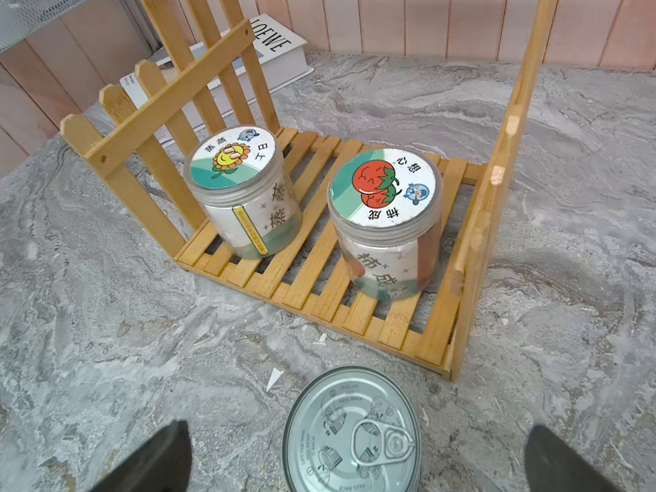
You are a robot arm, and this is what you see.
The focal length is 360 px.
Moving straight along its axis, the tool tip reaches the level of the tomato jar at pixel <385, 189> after 18.3 centimeters.
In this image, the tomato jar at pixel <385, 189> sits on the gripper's right.
